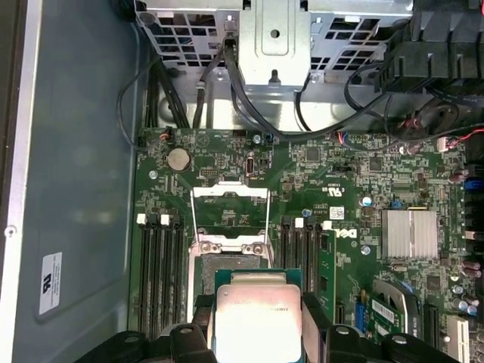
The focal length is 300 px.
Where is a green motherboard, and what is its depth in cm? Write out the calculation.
Location: (323, 208)
Endpoints: (133, 231), (464, 246)
Size in the image = sqrt((464 - 133)^2 + (246 - 231)^2) = 331 px
Actual size: about 29.9 cm
Depth = focal length * actual size / size in the image = 300 * 29.9 / 331 = 27.1 cm
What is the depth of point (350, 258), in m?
0.268
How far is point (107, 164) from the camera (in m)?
0.225
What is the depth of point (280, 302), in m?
0.148
